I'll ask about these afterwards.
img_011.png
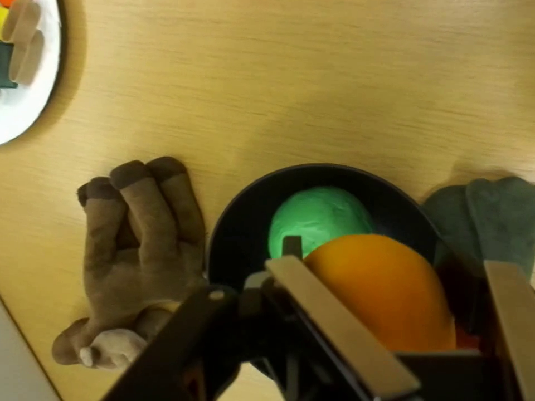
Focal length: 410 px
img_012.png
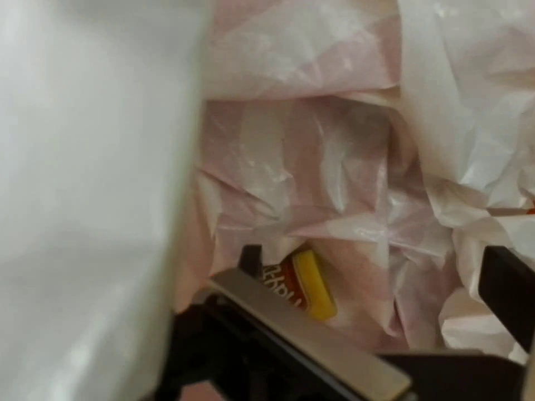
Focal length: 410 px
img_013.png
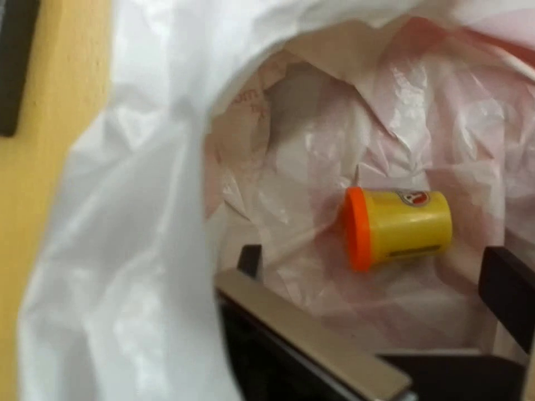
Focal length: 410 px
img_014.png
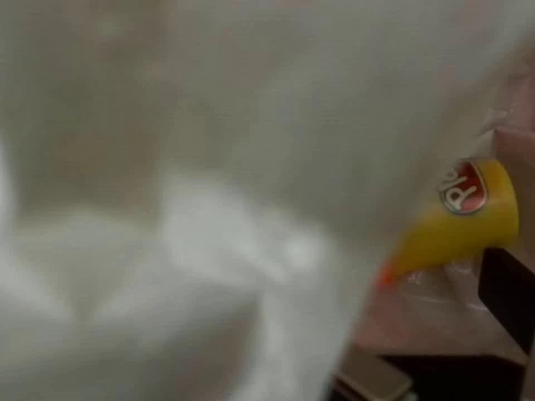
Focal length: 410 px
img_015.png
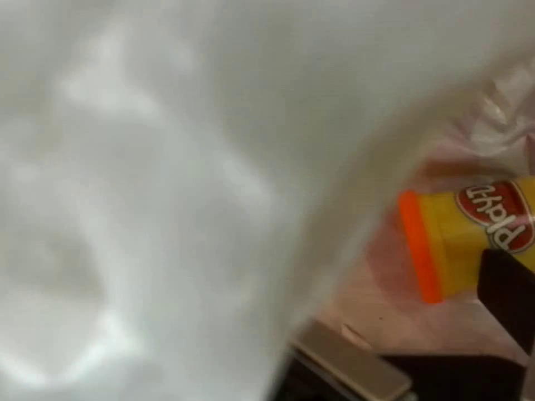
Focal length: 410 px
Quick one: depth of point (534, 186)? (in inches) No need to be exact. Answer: 5 in.
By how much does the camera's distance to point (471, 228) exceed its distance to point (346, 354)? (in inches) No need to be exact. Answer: 2 in.
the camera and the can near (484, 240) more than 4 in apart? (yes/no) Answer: Yes.
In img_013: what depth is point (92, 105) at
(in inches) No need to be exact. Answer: 13 in.
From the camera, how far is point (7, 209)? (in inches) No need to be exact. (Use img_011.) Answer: 18 in.
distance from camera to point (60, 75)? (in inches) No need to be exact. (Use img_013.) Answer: 13 in.
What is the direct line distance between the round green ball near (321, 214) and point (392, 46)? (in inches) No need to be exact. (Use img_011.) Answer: 5 in.
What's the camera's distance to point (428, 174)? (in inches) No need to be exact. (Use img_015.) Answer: 6 in.
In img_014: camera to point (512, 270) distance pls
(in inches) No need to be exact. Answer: 5 in.
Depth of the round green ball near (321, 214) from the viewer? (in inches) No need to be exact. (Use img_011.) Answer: 11 in.
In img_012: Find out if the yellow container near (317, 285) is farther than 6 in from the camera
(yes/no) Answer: Yes.
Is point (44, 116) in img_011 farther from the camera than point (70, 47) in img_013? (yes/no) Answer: Yes.
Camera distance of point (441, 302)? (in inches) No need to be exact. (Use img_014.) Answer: 7 in.
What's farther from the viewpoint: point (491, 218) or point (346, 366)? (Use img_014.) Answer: Point (491, 218).
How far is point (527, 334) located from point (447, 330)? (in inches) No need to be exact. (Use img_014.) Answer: 3 in.
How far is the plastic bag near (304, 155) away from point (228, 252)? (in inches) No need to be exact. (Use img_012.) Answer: 3 in.
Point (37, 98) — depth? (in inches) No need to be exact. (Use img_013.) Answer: 13 in.
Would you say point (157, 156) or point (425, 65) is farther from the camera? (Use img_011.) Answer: Point (157, 156).
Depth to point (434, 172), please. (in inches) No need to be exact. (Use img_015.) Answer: 6 in.
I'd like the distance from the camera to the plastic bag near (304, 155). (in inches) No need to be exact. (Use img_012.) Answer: 8 in.
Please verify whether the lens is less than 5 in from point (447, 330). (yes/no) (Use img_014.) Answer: No.
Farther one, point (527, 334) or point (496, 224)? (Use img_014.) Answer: Point (496, 224).
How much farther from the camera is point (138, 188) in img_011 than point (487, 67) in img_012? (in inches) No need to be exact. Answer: 7 in.
